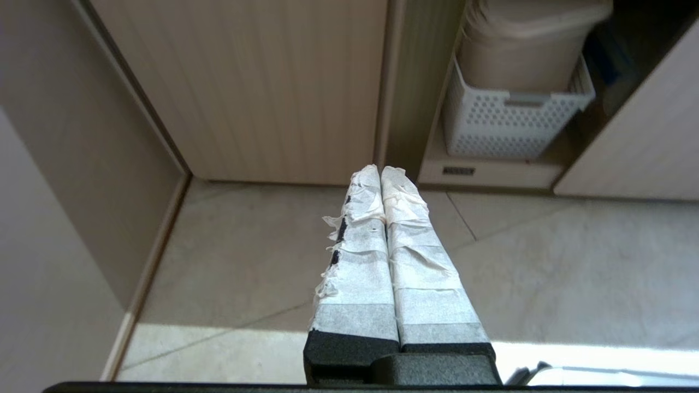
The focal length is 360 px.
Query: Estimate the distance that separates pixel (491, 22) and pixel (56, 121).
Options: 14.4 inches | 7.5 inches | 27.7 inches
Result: 27.7 inches
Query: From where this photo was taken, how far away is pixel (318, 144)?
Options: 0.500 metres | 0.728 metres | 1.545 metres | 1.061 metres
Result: 0.728 metres
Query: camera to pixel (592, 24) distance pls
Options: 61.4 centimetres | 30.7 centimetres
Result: 61.4 centimetres
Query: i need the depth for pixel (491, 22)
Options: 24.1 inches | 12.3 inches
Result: 24.1 inches
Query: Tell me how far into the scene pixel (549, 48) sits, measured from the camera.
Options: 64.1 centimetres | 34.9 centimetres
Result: 64.1 centimetres
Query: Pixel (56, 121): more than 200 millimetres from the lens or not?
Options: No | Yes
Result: Yes
